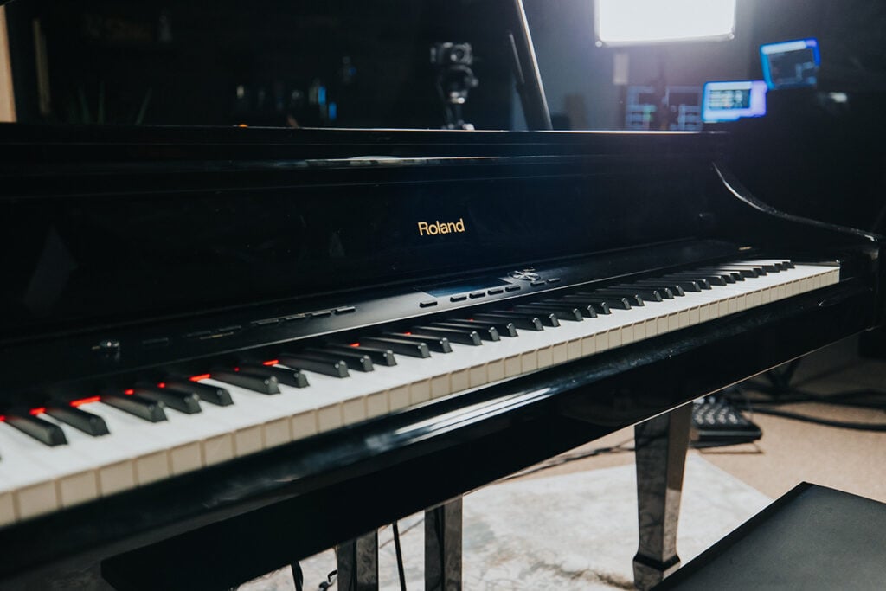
[request] how far between the black piano key at x=450, y=334 and the surface at x=649, y=486
I need it in metres. Roughly is fine. Number only.
[reply] 0.5
[request] Identify whichever of the black piano key at x=450, y=334 and the surface at x=8, y=491 lies farther from the camera.
[reply] black piano key at x=450, y=334
[request] Find the depth of the surface at x=385, y=279. I need it in metres. Roughly is fine. Number only.
[reply] 1.3
[request] What's the distance from my viewpoint to the surface at x=649, y=486, in metres? Roughly is fine. Number only.
[reply] 1.6
[request] For this image, determine the depth of the surface at x=283, y=189. I need it in metres. Roughly is fine. Number only.
[reply] 1.3
[request] Find the real distance, not the image one, between the surface at x=8, y=491 and the surface at x=283, y=189. I need it in metres. Roughly is fine. Number only.
[reply] 0.4
